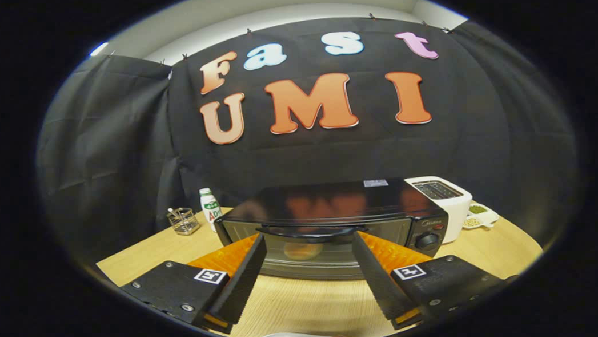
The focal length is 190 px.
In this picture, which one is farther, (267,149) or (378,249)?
(267,149)

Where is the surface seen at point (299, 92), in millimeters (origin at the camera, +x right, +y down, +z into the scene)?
(-3, -411, 816)

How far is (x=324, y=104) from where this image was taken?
2.624 feet

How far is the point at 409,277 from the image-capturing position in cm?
6.3

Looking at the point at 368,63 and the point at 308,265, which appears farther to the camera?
the point at 368,63

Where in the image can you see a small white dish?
(480, 215)

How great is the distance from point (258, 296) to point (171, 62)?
5.924ft

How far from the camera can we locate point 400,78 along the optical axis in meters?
0.671

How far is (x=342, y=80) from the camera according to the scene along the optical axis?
29.31 inches

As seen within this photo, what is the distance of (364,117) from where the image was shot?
76.7 cm

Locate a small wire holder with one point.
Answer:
[183, 221]

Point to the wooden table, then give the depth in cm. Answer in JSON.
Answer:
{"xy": [308, 306], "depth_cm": 24.1}

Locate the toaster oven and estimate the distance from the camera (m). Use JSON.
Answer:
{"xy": [330, 221], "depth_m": 0.267}

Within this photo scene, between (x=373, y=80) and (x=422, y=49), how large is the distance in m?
0.396

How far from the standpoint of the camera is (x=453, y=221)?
0.971ft

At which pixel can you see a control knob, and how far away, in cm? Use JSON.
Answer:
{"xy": [426, 240], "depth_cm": 20.4}

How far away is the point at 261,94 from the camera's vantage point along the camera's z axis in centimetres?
87.7

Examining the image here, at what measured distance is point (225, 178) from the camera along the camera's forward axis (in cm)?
106.9

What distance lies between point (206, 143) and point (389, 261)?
46.39 inches

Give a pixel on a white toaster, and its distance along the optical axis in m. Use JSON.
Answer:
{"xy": [445, 203], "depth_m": 0.301}

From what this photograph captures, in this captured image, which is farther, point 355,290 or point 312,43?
point 312,43

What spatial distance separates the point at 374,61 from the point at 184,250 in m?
1.182

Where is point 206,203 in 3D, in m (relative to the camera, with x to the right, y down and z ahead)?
(-0.364, 0.157, 0.660)
